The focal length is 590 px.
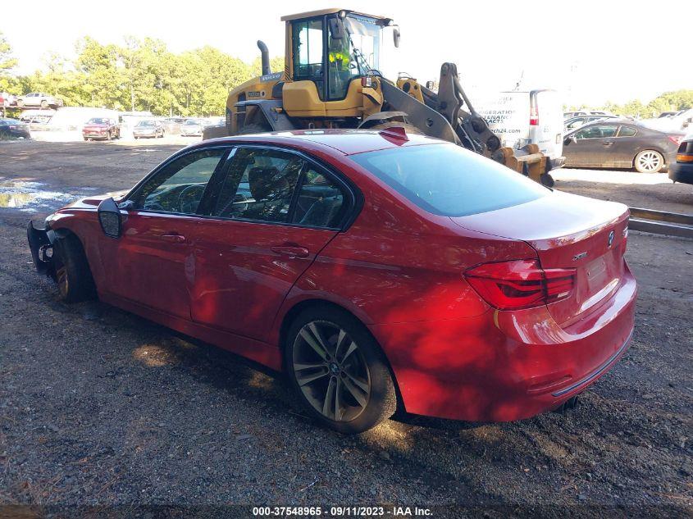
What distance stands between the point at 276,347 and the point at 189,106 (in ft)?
267

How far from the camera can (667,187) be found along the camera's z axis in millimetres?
13406

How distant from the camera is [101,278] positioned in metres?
4.74

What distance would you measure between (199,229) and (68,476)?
1.61 meters

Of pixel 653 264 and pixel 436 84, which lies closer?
pixel 653 264

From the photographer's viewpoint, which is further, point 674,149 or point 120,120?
point 120,120

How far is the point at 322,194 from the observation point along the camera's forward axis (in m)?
3.29

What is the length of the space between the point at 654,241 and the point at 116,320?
6.70 m

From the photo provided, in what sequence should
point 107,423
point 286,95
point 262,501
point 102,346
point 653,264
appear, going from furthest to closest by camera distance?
point 286,95 → point 653,264 → point 102,346 → point 107,423 → point 262,501

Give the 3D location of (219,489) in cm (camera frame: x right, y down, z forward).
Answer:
(-60, 109, 279)

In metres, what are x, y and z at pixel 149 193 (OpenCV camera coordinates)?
(-1.46, -0.49, 4.35)

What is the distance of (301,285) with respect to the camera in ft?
10.4

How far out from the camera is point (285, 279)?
326 centimetres

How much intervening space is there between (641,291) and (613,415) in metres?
2.70

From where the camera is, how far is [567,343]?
8.87ft

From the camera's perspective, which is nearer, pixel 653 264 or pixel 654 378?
pixel 654 378

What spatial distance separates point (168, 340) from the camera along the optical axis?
4562 millimetres

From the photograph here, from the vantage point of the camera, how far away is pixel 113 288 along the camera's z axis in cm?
459

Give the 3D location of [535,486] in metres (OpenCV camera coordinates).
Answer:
(0.89, 1.07, 2.78)

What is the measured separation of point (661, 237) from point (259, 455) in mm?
6970

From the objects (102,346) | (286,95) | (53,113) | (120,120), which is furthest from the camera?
(53,113)

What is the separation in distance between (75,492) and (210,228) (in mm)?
1661

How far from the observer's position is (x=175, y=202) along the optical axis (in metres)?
4.14
